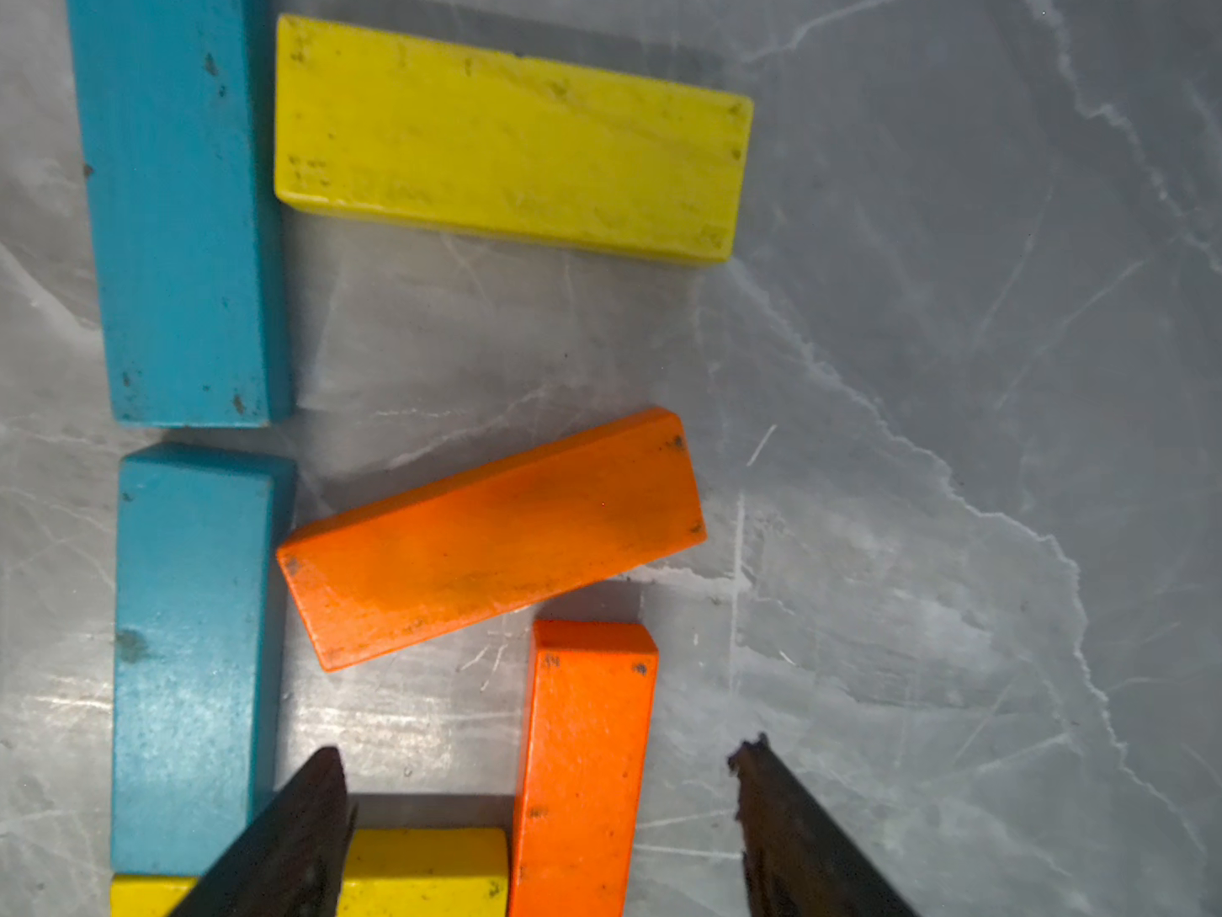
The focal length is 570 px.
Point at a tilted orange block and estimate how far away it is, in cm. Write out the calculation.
Pixel: (496, 540)
Endpoints: (296, 607), (693, 472)
Size in pixels = √((693 - 296)² + (607 - 472)²) = 419 px
Physical size ≈ 9.0 cm
Depth = focal length × physical size / size in pixels = 570 × 9.0 / 419 = 12.2 cm
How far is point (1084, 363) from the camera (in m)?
0.15
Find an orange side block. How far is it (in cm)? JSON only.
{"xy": [585, 794], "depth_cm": 13.9}
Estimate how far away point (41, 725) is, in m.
0.13
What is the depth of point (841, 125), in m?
0.13
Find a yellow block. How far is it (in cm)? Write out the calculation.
Pixel: (505, 137)
Endpoints: (275, 110), (742, 183)
Size in pixels = √((742 - 275)² + (183 - 110)²) = 473 px
Physical size ≈ 9.0 cm
Depth = focal length × physical size / size in pixels = 570 × 9.0 / 473 = 10.8 cm
